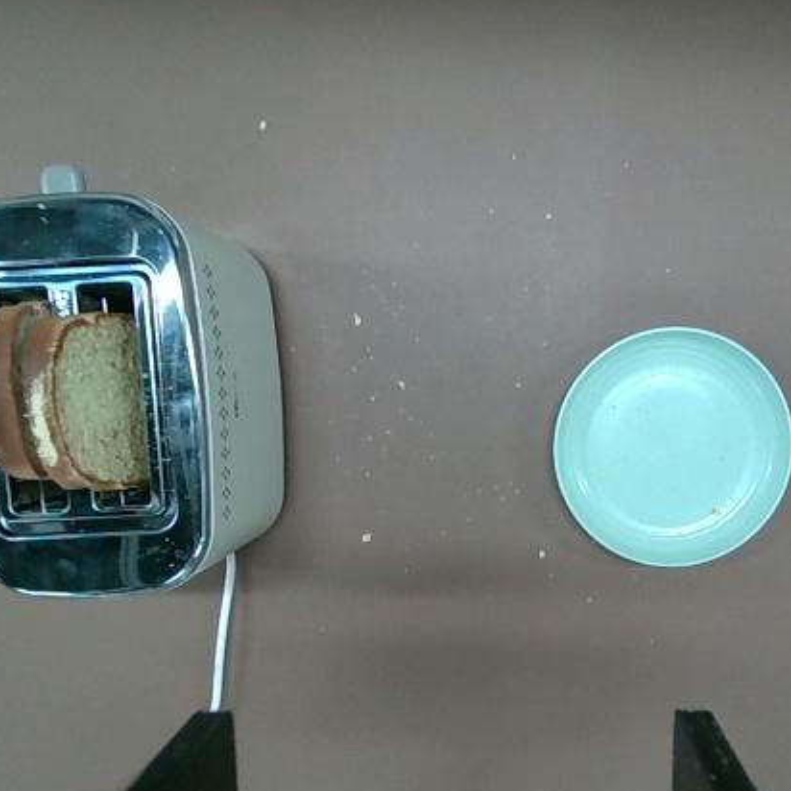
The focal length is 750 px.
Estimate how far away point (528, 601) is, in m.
0.646
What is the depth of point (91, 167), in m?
0.613
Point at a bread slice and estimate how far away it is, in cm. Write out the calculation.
Position in the image: (81, 358)
Endpoints: (76, 316), (94, 488)
Size in pixels = √((94 - 76)² + (488 - 316)²) = 173 px
Real size ≈ 10.0 cm
Distance = focal length × real size / size in pixels = 750 × 10.0 / 173 = 43.4 cm
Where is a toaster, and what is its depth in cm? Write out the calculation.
Position in the image: (71, 248)
Endpoints: (98, 195), (132, 593)
Size in pixels = √((132 - 98)² + (593 - 195)²) = 399 px
Real size ≈ 24.4 cm
Distance = focal length × real size / size in pixels = 750 × 24.4 / 399 = 45.9 cm
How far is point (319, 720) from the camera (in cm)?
65.5
